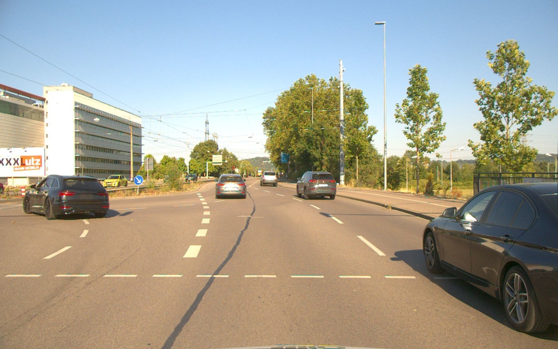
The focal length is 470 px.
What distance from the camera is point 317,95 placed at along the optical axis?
2455 inches

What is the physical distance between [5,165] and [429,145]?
6788 cm

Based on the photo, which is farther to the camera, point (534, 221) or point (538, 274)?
point (534, 221)

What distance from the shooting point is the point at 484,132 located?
2232 centimetres

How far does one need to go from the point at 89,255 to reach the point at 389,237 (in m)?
6.82

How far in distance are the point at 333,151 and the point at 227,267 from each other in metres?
51.6

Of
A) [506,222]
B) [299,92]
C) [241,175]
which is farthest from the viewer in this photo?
[299,92]

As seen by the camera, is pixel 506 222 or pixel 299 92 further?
pixel 299 92

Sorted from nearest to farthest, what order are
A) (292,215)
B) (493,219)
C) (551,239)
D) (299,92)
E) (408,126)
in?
(551,239) → (493,219) → (292,215) → (408,126) → (299,92)

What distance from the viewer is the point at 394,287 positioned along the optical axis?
21.0 feet

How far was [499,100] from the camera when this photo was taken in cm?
2176

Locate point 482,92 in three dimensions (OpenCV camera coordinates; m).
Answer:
(9.08, -3.44, 21.40)

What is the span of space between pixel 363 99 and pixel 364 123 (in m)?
2.18

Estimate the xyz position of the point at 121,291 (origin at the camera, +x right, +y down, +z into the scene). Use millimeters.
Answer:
(-2127, 1500, 6155)

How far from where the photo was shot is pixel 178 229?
13030 mm

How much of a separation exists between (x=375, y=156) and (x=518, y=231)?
58.4 metres

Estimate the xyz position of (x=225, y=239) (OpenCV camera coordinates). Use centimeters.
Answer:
(-137, 153, 1112)

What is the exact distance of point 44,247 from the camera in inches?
396

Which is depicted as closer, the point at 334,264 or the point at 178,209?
the point at 334,264

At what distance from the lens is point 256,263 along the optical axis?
794 centimetres

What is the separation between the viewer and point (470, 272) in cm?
600

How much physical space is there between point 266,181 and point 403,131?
23.5 m

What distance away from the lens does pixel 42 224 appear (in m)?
14.4
